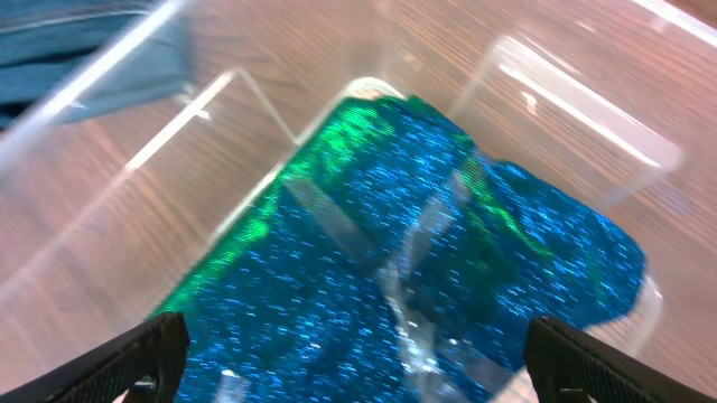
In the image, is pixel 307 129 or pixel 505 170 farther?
pixel 307 129

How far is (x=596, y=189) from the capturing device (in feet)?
0.801

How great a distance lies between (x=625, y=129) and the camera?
25.5cm

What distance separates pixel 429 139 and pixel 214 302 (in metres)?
0.136

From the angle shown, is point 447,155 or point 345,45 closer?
point 447,155

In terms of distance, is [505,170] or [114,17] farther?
[114,17]

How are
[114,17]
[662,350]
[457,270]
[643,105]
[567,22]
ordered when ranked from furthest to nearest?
[567,22]
[643,105]
[114,17]
[662,350]
[457,270]

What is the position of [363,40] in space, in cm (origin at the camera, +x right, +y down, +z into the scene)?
(0.6, -12.3, 28.1)

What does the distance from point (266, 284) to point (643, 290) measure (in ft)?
0.744

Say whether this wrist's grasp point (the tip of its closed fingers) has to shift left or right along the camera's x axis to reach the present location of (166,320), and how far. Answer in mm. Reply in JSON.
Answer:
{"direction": "left", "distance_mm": 45}

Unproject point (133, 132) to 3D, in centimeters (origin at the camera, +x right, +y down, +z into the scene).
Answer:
(-16.2, -4.9, 26.4)

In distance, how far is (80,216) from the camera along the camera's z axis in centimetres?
24.8

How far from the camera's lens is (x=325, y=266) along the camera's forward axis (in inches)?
6.99

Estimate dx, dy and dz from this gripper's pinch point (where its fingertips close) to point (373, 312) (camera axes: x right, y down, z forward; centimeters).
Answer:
(0.9, 1.8, 7.4)

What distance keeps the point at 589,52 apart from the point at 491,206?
0.189m

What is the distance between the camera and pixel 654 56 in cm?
27.0

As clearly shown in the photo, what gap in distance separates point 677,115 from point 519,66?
0.377 ft

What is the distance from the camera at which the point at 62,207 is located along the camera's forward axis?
250mm

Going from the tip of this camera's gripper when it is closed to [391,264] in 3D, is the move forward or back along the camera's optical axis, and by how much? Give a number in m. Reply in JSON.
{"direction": "forward", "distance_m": 0.078}

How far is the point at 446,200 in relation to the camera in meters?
0.177

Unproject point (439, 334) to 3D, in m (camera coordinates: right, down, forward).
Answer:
(0.037, 0.059, 0.160)

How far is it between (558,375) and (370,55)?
24.9cm

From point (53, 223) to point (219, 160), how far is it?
0.392 ft

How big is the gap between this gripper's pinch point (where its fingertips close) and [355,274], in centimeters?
7.9

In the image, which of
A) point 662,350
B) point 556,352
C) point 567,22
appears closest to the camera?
point 556,352

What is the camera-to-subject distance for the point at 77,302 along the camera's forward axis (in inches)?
9.15

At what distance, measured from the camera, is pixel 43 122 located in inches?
10.25
